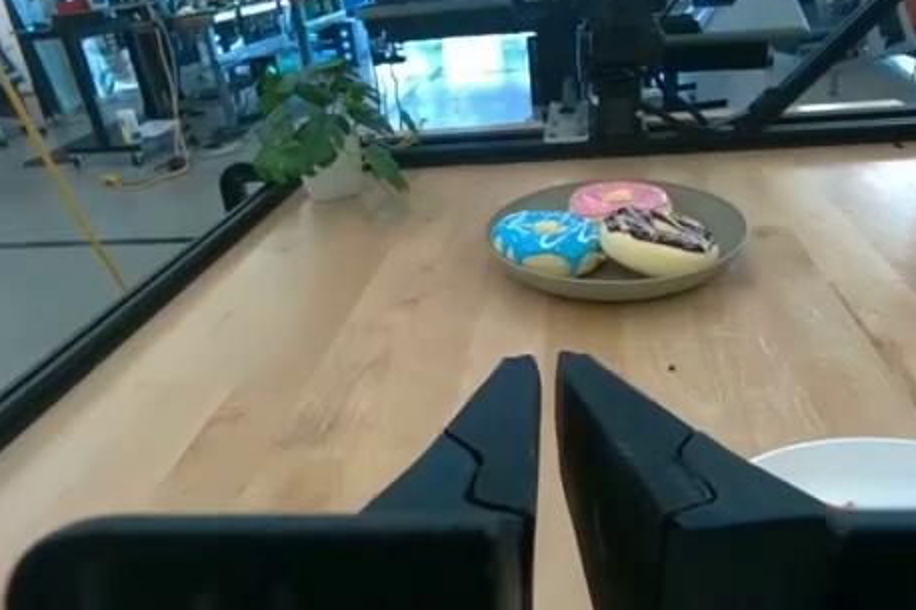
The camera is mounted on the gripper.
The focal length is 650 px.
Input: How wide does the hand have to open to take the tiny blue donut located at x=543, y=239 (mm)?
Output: Just about 77 mm.
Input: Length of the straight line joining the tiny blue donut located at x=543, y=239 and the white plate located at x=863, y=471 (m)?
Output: Somewhere around 0.247 m.
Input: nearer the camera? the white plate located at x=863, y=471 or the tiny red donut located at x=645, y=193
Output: The nearer one is the white plate.
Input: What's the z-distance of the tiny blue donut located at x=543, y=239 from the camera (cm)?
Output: The camera is 46.4 cm from the tiny blue donut located at x=543, y=239.
